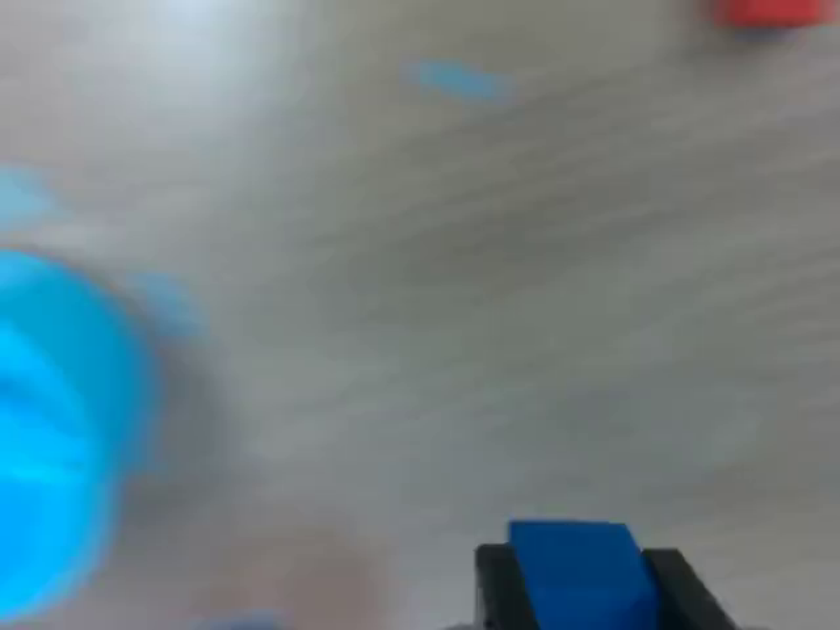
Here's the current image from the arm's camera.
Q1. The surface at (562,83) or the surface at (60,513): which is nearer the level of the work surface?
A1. surface at (562,83)

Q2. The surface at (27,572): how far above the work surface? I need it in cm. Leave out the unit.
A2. 6.1

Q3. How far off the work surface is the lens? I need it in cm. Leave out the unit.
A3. 26.2

